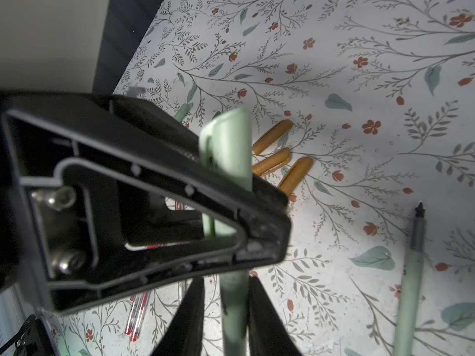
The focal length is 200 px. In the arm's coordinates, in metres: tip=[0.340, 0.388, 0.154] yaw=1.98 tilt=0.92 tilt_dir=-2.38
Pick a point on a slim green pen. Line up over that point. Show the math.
Slim green pen: pixel (415, 255)
Spot straight below the gripper: (283, 273)
Error right in the image: about 0.111 m
Error up in the image: about 0.016 m
Image right, in the arm's axes = (cos(yaw), sin(yaw)) = (cos(1.98), sin(1.98)) = (-0.398, 0.917)
Image up, in the arm's axes = (-sin(yaw), cos(yaw)) = (-0.917, -0.398)
Move = error right * image right + error up * image up = 0.111 * (-0.398, 0.917) + 0.016 * (-0.917, -0.398) = (-0.059, 0.095) m
Goal = tip + move = (0.340, 0.388) + (-0.059, 0.095) = (0.281, 0.483) m
Distance to move = sqrt((-0.059)^2 + 0.095^2) = 0.112 m
Lined up to begin with (within 0.02 m)? 0.112 >= 0.02, so no
